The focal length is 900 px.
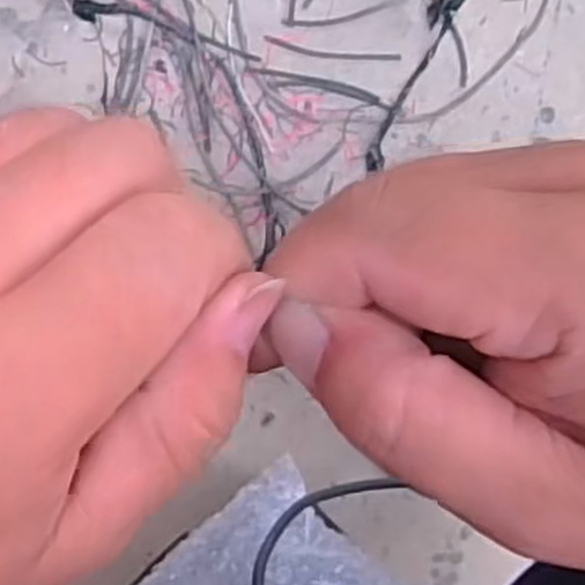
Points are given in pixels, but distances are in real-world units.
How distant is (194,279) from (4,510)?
0.047 meters

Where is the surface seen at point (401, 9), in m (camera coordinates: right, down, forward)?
(0.093, -0.245, 0.771)

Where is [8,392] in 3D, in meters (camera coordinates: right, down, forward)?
(-0.042, 0.015, 0.130)

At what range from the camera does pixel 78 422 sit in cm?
13.7

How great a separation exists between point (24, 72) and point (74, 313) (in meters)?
0.653

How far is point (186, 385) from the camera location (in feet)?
0.501

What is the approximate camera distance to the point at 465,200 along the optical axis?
0.498 feet

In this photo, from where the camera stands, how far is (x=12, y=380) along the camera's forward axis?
0.131 m

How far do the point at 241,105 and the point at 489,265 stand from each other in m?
0.633

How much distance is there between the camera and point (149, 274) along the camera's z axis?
0.450ft

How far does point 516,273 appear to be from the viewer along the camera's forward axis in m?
0.148

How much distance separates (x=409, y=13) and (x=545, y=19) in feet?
0.403

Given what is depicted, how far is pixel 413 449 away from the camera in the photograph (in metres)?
0.158

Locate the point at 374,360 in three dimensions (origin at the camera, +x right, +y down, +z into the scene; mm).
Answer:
(14, 12, 160)

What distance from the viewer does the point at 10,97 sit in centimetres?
72.9

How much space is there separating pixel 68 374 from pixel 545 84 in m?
0.738

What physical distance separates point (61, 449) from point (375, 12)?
69.4 cm

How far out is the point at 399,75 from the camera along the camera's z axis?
0.772m
